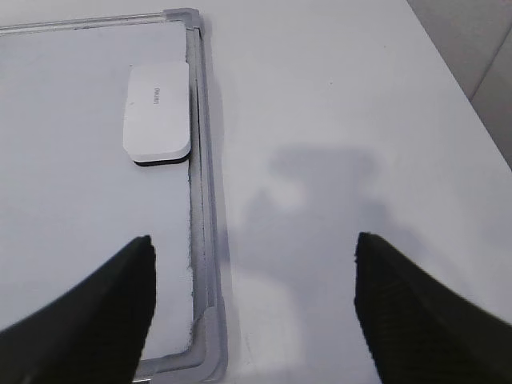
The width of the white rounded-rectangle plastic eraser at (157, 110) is 6.1 cm.
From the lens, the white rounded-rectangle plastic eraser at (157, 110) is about 37.8 cm away.
